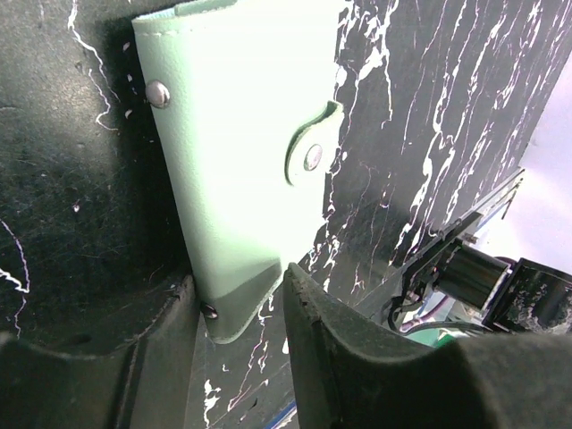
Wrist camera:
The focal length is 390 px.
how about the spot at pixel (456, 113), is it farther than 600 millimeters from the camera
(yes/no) no
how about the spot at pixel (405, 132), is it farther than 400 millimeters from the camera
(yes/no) no
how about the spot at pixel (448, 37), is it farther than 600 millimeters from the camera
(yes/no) no
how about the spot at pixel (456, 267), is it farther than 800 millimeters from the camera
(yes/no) no
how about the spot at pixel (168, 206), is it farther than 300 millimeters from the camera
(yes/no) no
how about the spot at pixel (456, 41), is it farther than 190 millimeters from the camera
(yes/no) yes
